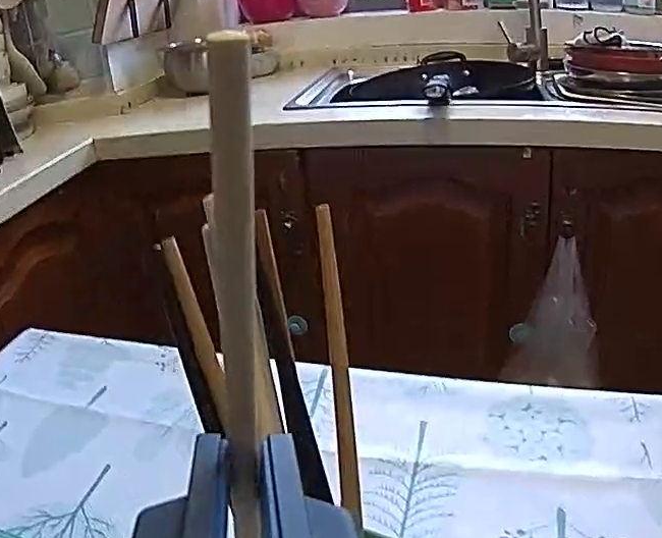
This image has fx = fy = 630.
nearest to cam (pixel x=81, y=202|pixel x=160, y=339)	pixel x=81, y=202
pixel x=110, y=17 distance to camera	97 cm
distance from camera to pixel x=457, y=18	123 cm
direct distance pixel x=641, y=450–pixel x=457, y=18	106 cm
